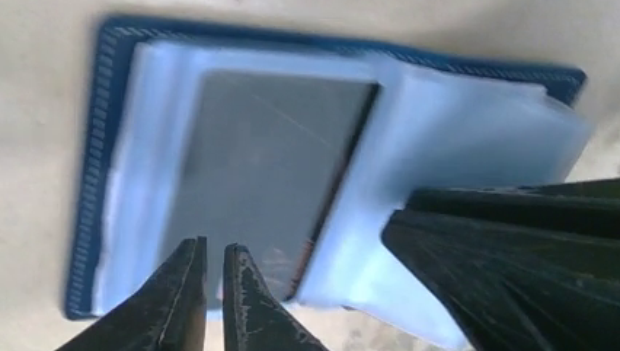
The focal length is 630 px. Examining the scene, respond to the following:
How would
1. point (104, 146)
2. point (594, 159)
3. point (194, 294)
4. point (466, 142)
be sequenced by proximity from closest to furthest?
point (194, 294)
point (104, 146)
point (466, 142)
point (594, 159)

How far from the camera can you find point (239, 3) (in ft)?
0.522

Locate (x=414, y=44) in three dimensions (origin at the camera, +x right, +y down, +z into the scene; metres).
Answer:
(0.030, -0.039, 0.188)

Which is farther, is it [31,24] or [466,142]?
[466,142]

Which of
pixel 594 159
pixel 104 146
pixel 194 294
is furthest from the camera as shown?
pixel 594 159

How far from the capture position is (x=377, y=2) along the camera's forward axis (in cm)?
17.5

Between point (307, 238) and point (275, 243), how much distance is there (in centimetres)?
1.1

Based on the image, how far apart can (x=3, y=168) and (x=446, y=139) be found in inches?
5.11

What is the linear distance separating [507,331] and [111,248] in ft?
0.382

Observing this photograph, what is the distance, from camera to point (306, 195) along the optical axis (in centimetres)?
19.2

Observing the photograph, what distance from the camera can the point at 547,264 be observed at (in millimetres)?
158

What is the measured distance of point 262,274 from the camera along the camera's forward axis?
0.204 metres

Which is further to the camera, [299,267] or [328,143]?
[299,267]

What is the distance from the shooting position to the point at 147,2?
149 millimetres

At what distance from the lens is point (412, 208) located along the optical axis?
0.627ft

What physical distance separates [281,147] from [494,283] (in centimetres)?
6.9

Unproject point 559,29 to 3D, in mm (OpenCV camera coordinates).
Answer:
(79, -47, 207)

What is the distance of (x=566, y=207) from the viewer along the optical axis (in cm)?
17.1

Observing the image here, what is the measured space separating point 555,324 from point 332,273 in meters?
0.073

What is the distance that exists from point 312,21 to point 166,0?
0.041m

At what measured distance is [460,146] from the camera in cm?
20.2

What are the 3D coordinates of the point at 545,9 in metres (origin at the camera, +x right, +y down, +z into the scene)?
(0.072, -0.052, 0.200)

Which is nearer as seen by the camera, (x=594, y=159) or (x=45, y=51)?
(x=45, y=51)
